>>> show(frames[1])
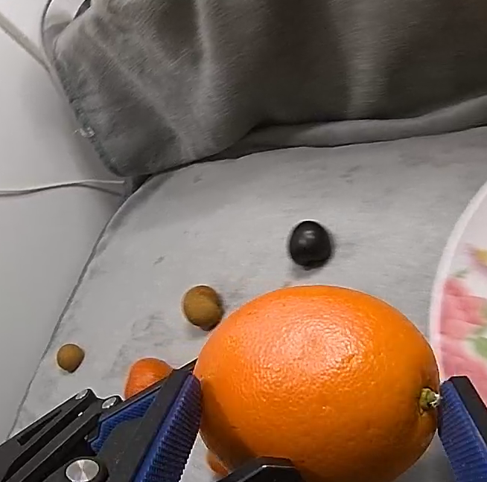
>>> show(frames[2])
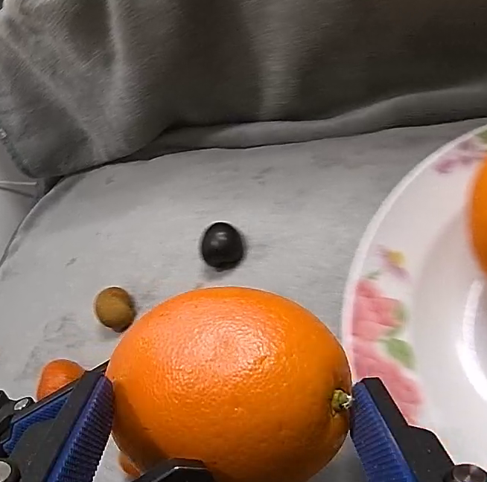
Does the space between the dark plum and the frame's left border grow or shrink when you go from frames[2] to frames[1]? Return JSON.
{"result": "grow"}

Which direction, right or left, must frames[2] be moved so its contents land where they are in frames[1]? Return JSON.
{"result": "right"}

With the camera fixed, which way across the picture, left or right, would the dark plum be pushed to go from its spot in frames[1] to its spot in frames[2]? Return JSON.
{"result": "left"}

